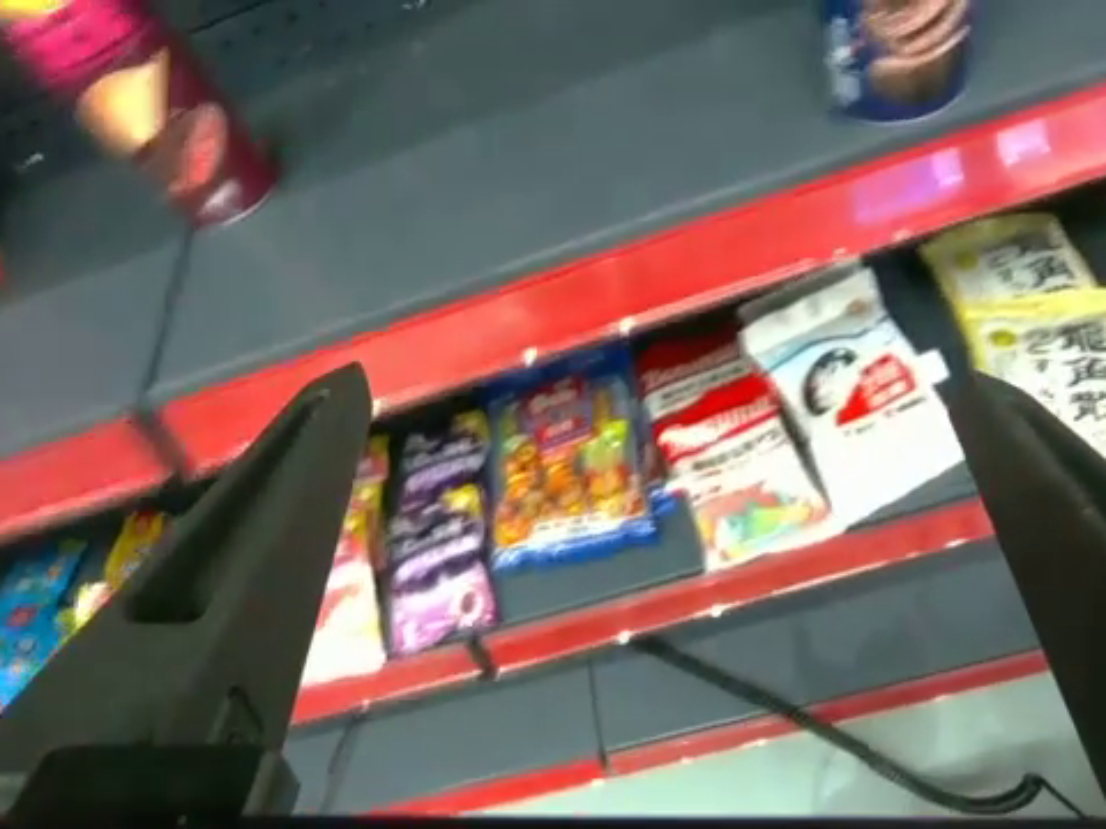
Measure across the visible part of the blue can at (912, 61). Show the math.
Physical size: about 5.7 cm
Opposite edges: (826, 61), (966, 61)
Size in the image = 966 - 826 = 140 px
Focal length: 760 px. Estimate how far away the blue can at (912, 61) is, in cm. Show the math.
Distance = focal length * physical size / size in the image = 760 * 5.7 / 140 = 30.9 cm
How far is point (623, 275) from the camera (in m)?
0.353
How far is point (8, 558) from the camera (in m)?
0.919
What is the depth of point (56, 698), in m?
0.069
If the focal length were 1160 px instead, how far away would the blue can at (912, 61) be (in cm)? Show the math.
Distance = focal length * physical size / size in the image = 1160 * 5.7 / 140 = 47.2 cm
